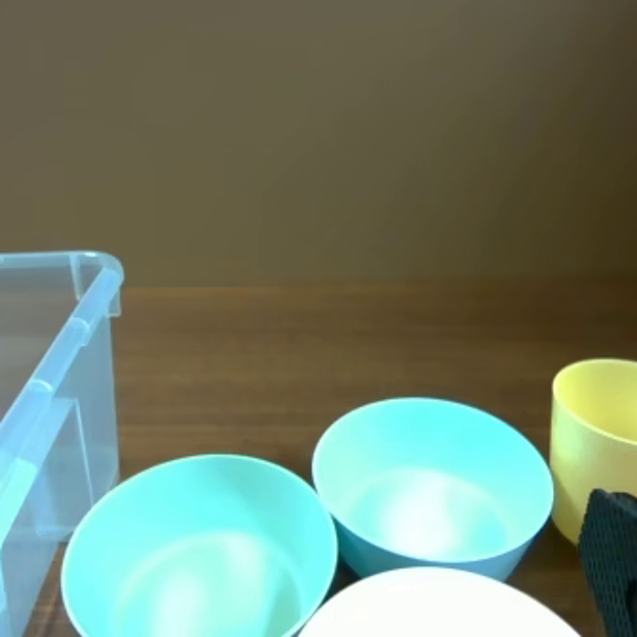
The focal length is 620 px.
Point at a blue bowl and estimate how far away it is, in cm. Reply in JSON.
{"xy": [432, 478], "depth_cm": 36.8}
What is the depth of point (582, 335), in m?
0.536
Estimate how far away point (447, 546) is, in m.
0.326
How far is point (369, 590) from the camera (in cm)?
24.8
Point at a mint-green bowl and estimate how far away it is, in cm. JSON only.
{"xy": [200, 559], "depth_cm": 31.6}
